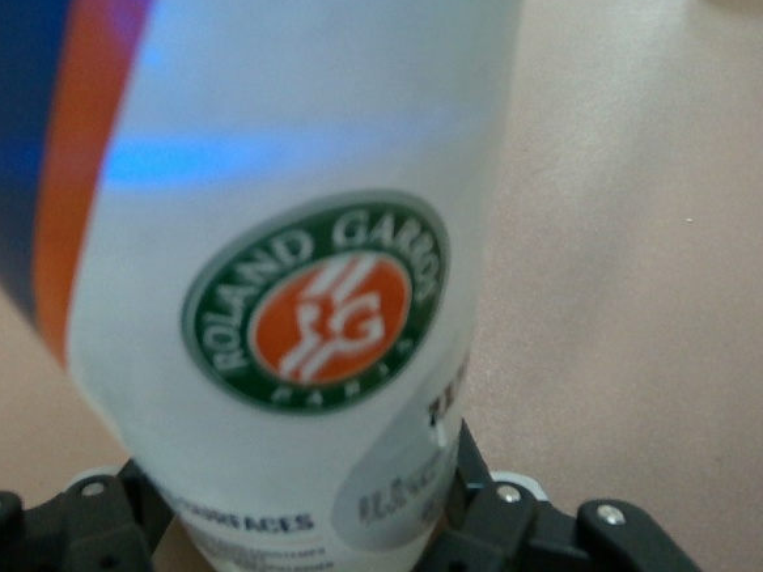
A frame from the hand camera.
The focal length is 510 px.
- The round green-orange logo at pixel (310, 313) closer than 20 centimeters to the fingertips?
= yes
